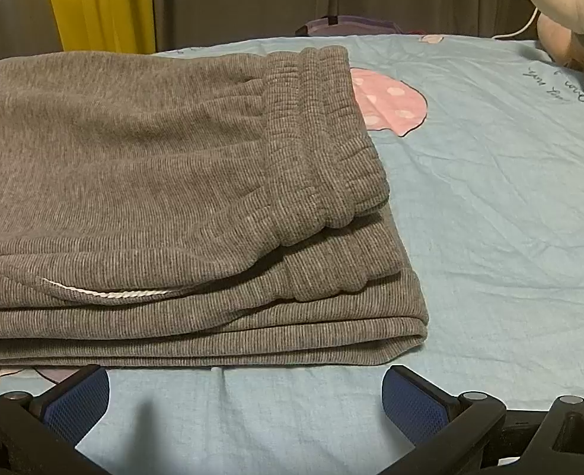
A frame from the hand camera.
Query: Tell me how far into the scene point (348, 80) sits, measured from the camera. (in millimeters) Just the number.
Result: 228
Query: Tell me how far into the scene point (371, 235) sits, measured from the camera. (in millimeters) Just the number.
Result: 187
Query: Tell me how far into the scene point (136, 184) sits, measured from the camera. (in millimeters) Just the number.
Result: 212
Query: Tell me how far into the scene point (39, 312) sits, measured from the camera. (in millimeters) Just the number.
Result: 160
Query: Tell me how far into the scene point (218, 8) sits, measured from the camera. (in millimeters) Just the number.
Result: 1078
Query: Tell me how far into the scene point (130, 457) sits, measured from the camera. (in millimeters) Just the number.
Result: 159
